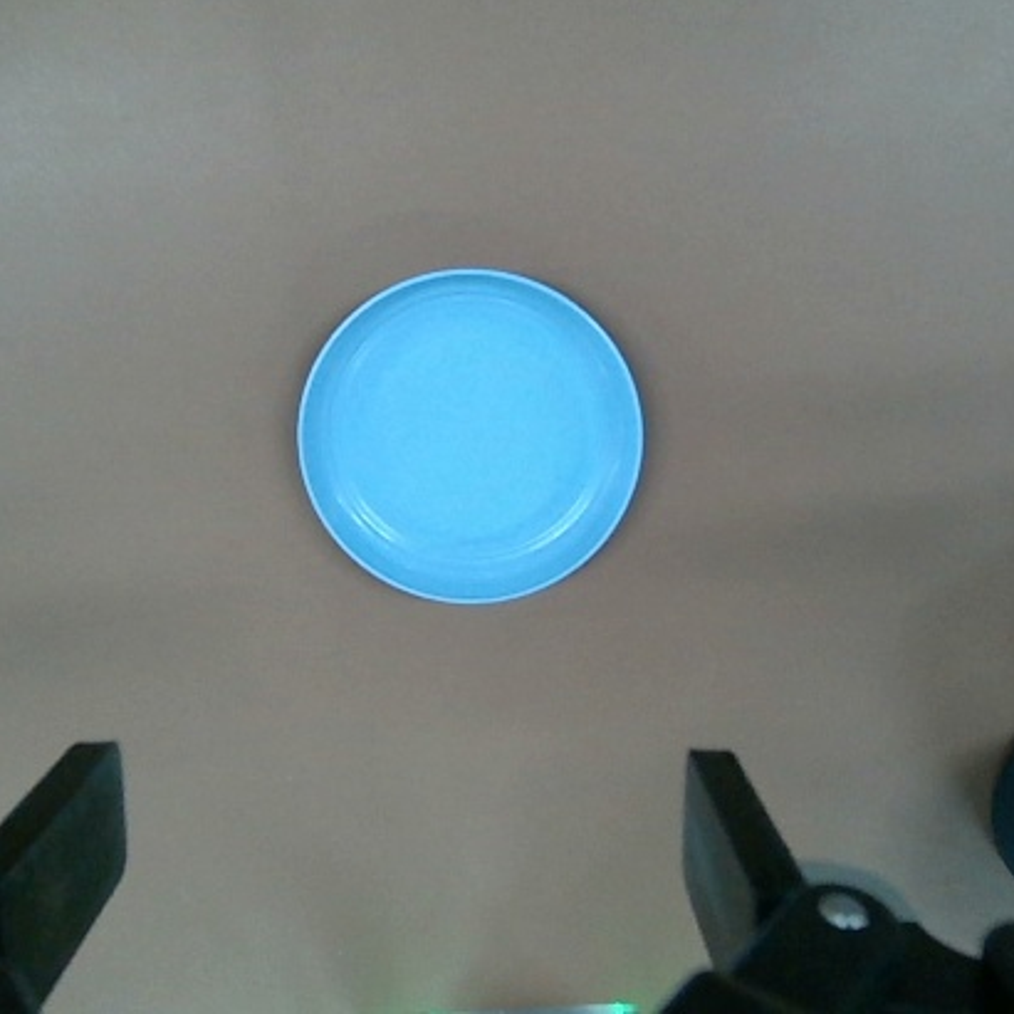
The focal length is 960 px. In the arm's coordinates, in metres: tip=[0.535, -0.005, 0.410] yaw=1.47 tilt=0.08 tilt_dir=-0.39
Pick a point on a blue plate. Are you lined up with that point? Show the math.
Blue plate: pixel (473, 438)
Going straight down, the gripper lands at: (466, 392)
Offset right in the picture ≈ 0.004 m
Offset up in the picture ≈ -0.029 m
Picture right, in the arm's axes = (cos(yaw), sin(yaw)) = (cos(1.47), sin(1.47)) = (0.101, 0.995)
Picture up, in the arm's axes = (-sin(yaw), cos(yaw)) = (-0.995, 0.101)
Move = offset right · picture right + offset up · picture up = 0.004 · (0.101, 0.995) + (-0.029) · (-0.995, 0.101) = (0.029, 0.001) m
New position = tip + move = (0.535, -0.005) + (0.029, 0.001) = (0.564, -0.004) m
Distance to move = √(0.029² + 0.001²) = 0.029 m
Lined up (within 0.02 m)? 0.029 ≥ 0.02, so no
